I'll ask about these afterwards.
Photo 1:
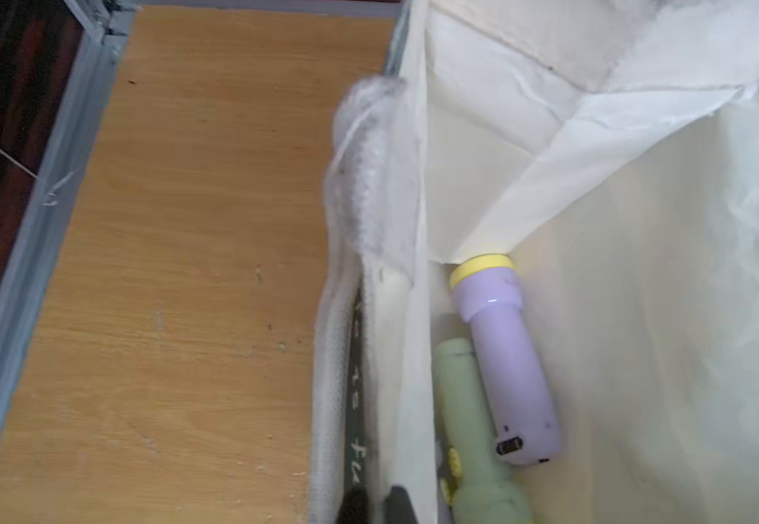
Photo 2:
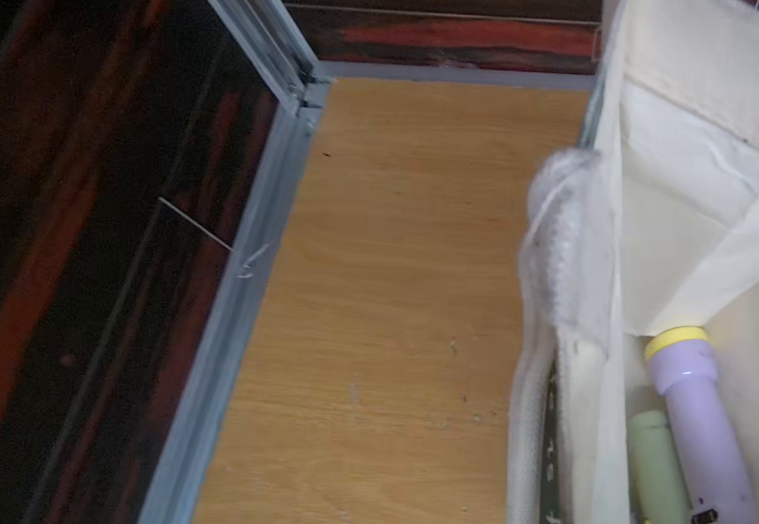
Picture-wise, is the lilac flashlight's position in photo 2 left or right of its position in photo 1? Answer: Right
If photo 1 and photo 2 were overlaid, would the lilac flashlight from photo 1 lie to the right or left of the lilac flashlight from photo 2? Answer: Left
